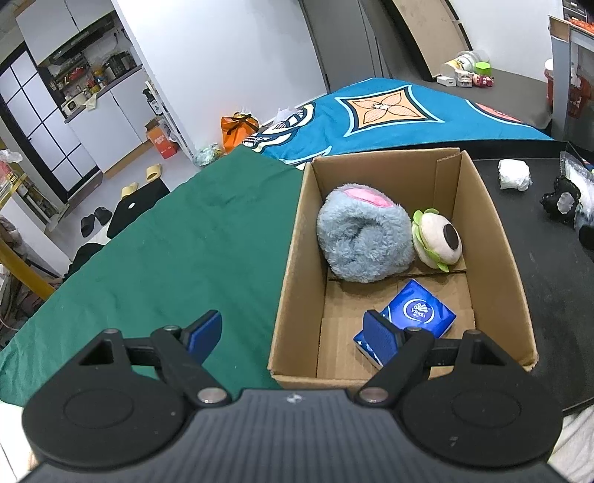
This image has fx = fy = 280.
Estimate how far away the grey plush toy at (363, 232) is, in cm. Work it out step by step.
True span: about 8.0 cm
Endpoints: (318, 238), (411, 226)
Span in pixels = sqrt((411 - 318)^2 + (238 - 226)^2) = 94 px
Distance from the camera = focal length * true span / span in pixels = 280 * 8.0 / 94 = 23.8 cm
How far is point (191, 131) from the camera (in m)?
1.297
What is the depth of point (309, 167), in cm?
24.7
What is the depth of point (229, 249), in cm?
37.0
